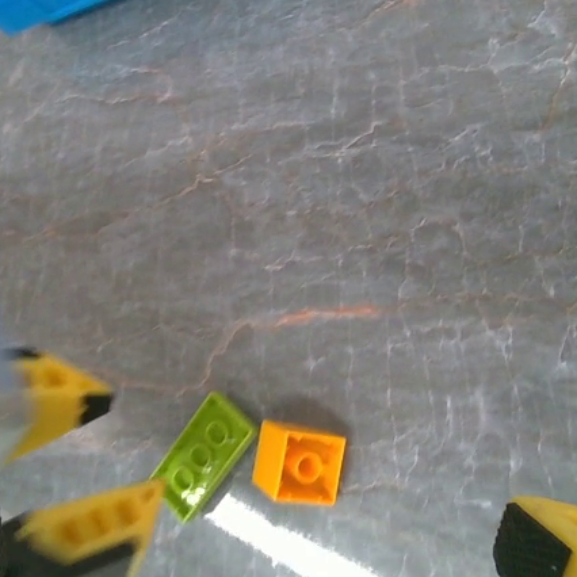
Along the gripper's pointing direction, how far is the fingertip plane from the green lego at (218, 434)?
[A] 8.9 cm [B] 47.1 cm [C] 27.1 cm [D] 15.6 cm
D

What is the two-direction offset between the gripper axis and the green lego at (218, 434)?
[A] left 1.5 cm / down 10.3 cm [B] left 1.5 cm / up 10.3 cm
A

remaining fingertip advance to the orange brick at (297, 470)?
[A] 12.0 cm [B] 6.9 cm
A

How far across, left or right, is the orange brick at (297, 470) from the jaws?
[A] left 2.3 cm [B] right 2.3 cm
B

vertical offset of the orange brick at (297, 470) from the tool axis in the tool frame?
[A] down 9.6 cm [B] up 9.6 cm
A

